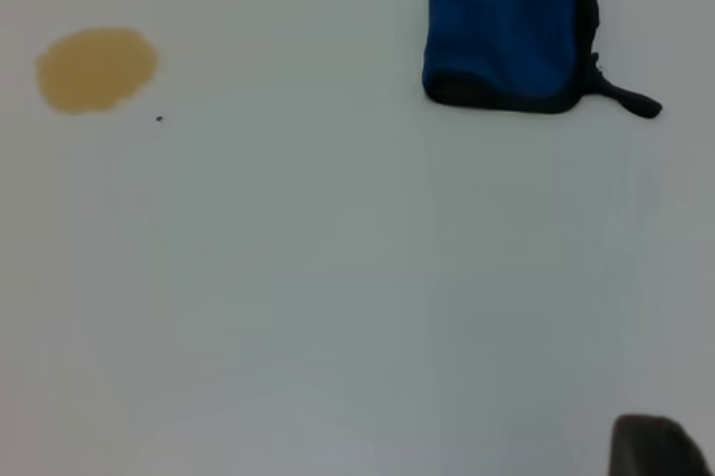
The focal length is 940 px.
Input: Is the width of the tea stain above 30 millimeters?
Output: Yes
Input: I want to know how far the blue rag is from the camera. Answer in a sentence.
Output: The camera's distance to the blue rag comes out to 613 millimeters.
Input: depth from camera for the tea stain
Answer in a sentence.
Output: The estimated depth of the tea stain from the camera is 619 millimeters.
